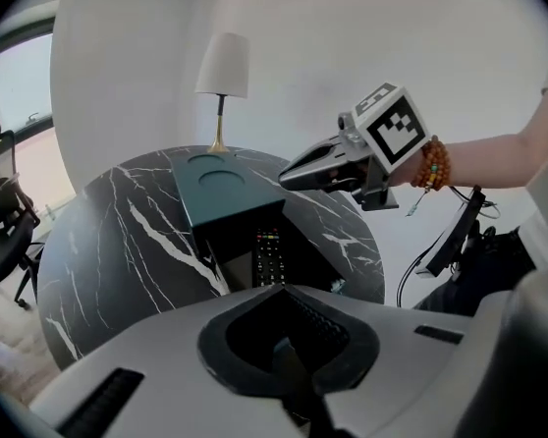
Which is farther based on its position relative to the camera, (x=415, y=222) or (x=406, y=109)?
(x=415, y=222)

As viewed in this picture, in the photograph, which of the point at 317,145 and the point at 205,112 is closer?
the point at 317,145

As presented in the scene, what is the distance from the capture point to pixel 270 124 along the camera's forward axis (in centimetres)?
59.1

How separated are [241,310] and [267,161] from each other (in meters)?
0.551

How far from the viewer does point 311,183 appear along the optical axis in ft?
0.617

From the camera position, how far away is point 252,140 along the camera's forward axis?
693 millimetres

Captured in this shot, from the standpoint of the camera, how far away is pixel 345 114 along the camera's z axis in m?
0.154

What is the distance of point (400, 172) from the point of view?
147 mm

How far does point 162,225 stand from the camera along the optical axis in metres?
0.236

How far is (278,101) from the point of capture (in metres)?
0.519

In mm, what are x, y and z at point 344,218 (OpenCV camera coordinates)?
(187, 0, 370)

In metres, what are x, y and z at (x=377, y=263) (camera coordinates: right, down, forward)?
(0.222, 0.099, 0.273)

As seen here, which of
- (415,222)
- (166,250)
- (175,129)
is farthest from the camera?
(175,129)

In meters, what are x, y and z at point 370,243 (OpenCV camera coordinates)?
(0.235, 0.061, 0.320)

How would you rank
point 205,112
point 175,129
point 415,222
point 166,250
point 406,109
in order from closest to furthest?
point 406,109
point 166,250
point 415,222
point 205,112
point 175,129

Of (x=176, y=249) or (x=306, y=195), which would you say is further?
(x=306, y=195)

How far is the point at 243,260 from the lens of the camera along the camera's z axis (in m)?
0.218

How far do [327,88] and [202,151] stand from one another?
0.516 meters

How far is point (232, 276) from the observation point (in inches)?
7.78

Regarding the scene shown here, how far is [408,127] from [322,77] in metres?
0.501

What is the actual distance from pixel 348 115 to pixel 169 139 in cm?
164.1

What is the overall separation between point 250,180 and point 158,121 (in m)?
1.473

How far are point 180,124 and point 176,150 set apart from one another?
961 mm
